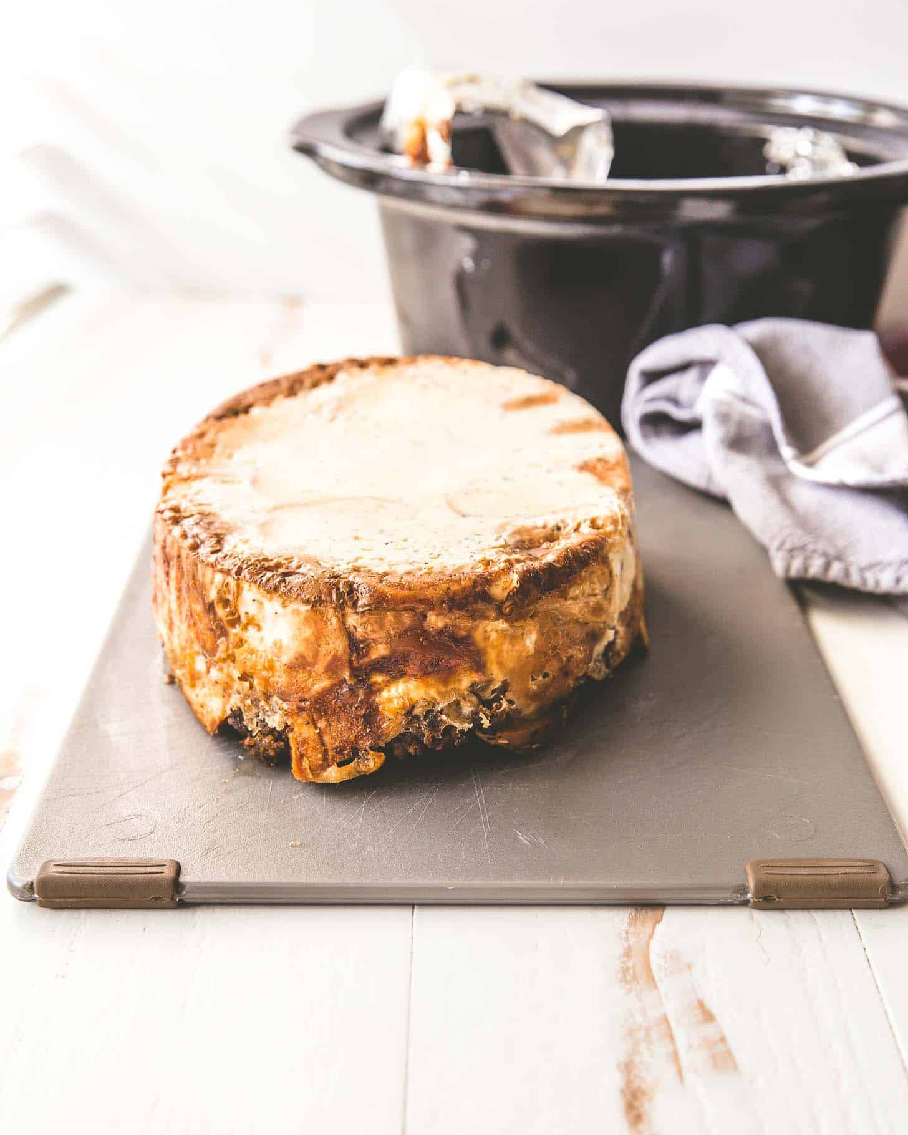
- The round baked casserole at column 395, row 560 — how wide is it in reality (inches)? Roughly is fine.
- Approx. 7 inches
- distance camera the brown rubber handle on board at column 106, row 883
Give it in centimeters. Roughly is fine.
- Approx. 58 centimeters
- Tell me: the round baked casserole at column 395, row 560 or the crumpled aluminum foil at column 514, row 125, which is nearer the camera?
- The round baked casserole
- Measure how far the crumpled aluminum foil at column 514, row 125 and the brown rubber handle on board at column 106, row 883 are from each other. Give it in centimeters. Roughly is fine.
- Approx. 51 centimeters
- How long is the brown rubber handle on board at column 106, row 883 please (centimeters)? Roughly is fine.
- Approx. 5 centimeters
